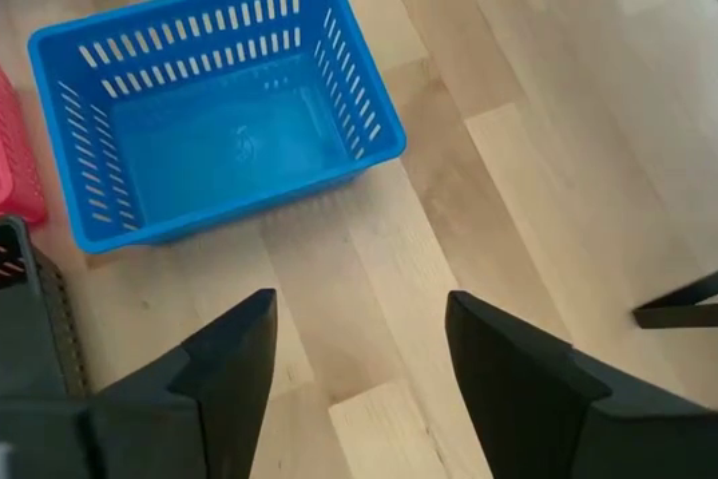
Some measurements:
need to line up on the blue basket at pixel (219, 111), how much each way
Answer:
left 2.8 inches, up 1.4 inches
How far is the blue basket at pixel (219, 111) from where the picture was taken?
Answer:
10.2 inches
